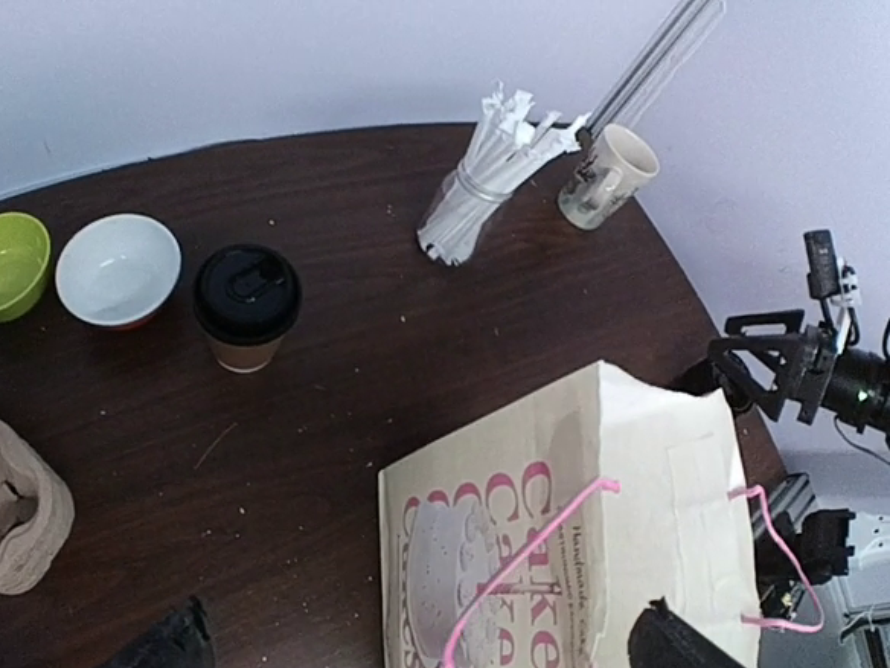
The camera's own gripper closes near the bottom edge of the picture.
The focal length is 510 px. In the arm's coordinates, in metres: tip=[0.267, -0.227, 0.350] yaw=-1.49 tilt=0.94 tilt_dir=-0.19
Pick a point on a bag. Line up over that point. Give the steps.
Bag: at (521, 571)
Spot straight below the gripper: (287, 615)
Error right in the image ≈ 0.096 m
Error up in the image ≈ 0.026 m
Image right, in the arm's axes = (cos(yaw), sin(yaw)) = (cos(-1.49), sin(-1.49)) = (0.081, -0.997)
Image up, in the arm's axes = (-sin(yaw), cos(yaw)) = (0.997, 0.081)
Move = error right × image right + error up × image up = 0.096 × (0.081, -0.997) + 0.026 × (0.997, 0.081) = (0.034, -0.094) m
Target = tip + move = (0.267, -0.227) + (0.034, -0.094) = (0.301, -0.321) m
Length of the move = √(0.034² + (-0.094)²) = 0.100 m
Lined up before the move (within 0.02 m)? 0.100 ≥ 0.02, so no
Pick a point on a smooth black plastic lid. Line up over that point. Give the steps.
Smooth black plastic lid: at (247, 287)
Spot straight below the gripper: (287, 615)
Error right in the image ≈ -0.061 m
Error up in the image ≈ 0.232 m
Image right, in the arm's axes = (cos(yaw), sin(yaw)) = (cos(-1.49), sin(-1.49)) = (0.081, -0.997)
Image up, in the arm's axes = (-sin(yaw), cos(yaw)) = (0.997, 0.081)
Move = error right × image right + error up × image up = -0.061 × (0.081, -0.997) + 0.232 × (0.997, 0.081) = (0.226, 0.080) m
Target = tip + move = (0.267, -0.227) + (0.226, 0.080) = (0.493, -0.147) m
Length of the move = √(0.226² + 0.080²) = 0.240 m
Lined up before the move (within 0.02 m)? 0.240 ≥ 0.02, so no
